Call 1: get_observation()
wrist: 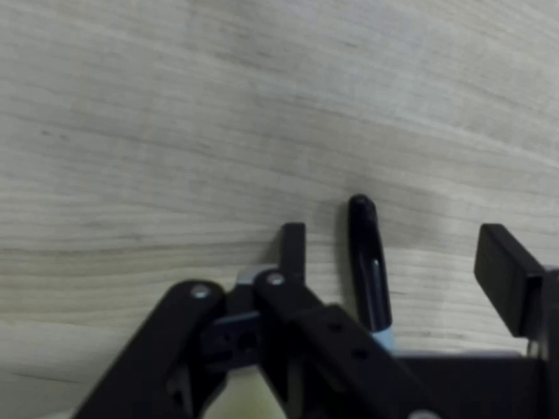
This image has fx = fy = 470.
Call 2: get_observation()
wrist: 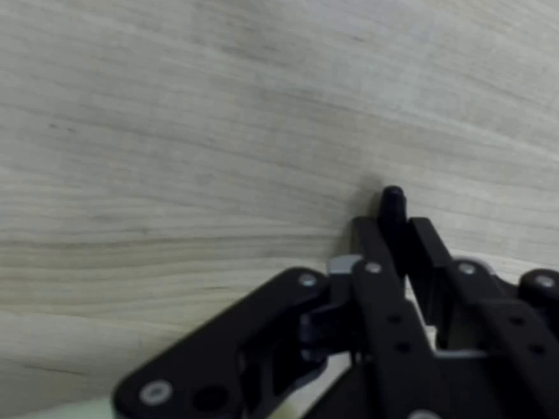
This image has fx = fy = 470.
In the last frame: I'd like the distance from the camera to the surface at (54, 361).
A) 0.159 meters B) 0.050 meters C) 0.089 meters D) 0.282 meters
A
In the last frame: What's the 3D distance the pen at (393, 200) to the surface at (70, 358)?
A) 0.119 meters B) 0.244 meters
A
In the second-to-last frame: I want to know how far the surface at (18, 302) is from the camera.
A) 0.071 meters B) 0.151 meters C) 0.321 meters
B
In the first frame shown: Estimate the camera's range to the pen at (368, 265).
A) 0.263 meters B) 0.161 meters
B
